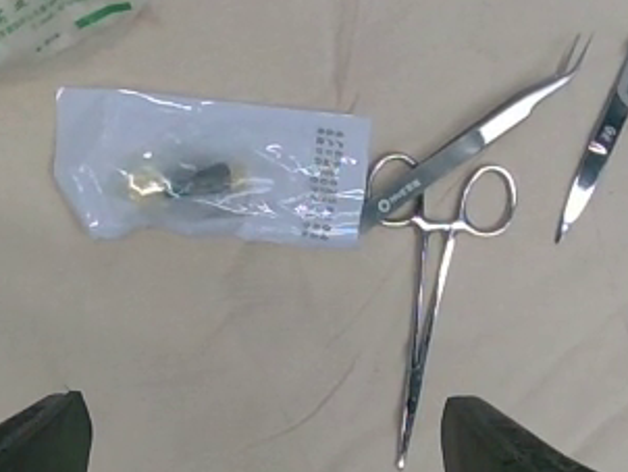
Operator: Can you tell if pixel 11,331 is closer to the camera than pixel 522,381? Return a boolean.
Robot: true
Operator: Guess how far pixel 406,136 is from the lens. In inches, please.
Robot: roughly 12.6 in
Operator: How far is it from pixel 117,82 over to pixel 263,61? In inches, please.
Robot: roughly 2.1 in
